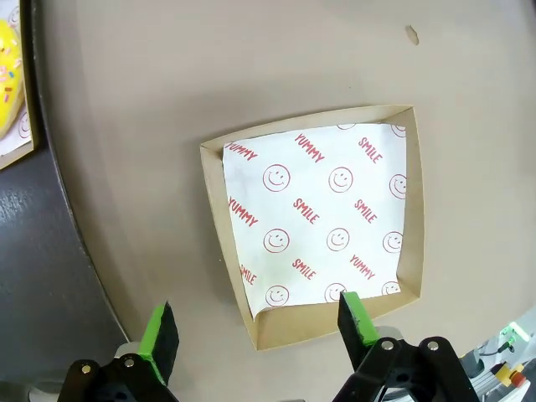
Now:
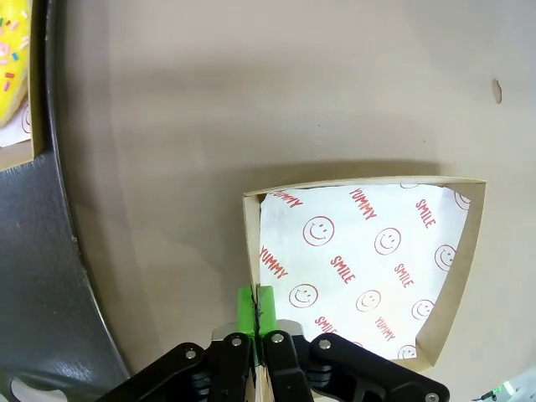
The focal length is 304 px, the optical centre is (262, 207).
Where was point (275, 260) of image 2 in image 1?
[244, 210]
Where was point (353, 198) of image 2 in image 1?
[299, 144]
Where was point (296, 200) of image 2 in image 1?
[251, 152]
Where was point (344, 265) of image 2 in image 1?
[306, 207]
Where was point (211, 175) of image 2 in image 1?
[177, 145]
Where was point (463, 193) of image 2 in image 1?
[397, 122]
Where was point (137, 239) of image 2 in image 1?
[124, 212]
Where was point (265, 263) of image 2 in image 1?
[235, 212]
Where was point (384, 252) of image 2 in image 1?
[340, 190]
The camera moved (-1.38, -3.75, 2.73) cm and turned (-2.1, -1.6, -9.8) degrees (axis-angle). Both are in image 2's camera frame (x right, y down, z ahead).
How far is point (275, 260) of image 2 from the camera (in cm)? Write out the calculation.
In image 1: (244, 210)
Lens distortion: small
Corrected for the turn = (244, 210) rotated by (2.1, 1.6, 9.8) degrees = (253, 197)
Disparity in y = 197 - 260 = -63 px
Pixels from centre = 197 - 207 = -10 px
Depth = (focal length * move down - pixels from centre * move ahead) / disparity = (304 * (-3.75) - (-10) * 2.73) / (-63) = (-1140 - (-27.3)) / (-63) = -1112.7 / (-63) = 17.7 cm
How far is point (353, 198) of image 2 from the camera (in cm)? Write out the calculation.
In image 1: (299, 144)
Lens distortion: small
Corrected for the turn = (299, 144) rotated by (2.1, 1.6, 9.8) degrees = (319, 140)
Disparity in y = 140 - 198 = -58 px
Pixels from centre = 140 - 207 = -67 px
Depth = (focal length * move down - pixels from centre * move ahead) / disparity = (304 * (-3.75) - (-67) * 2.73) / (-58) = (-1140 - (-182.91)) / (-58) = -957.09 / (-58) = 16.5 cm
